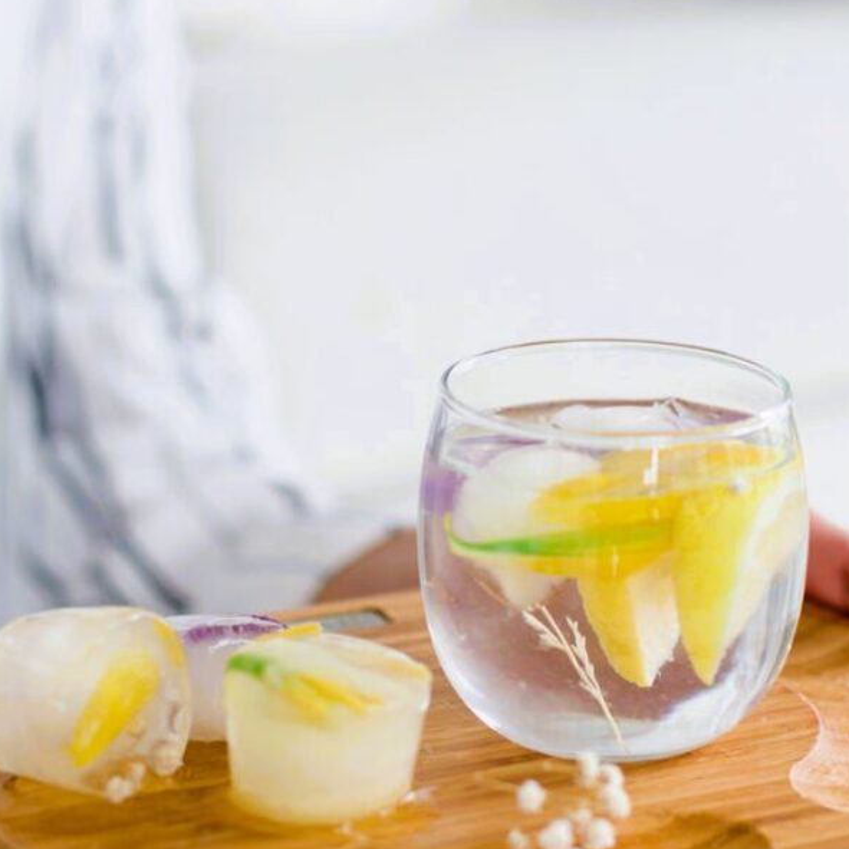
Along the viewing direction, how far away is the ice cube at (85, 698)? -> 72.0 centimetres
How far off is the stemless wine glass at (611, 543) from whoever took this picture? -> 70.6 centimetres
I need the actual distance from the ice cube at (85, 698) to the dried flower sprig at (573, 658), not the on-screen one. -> 11.3 centimetres
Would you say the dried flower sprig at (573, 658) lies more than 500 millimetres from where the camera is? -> yes
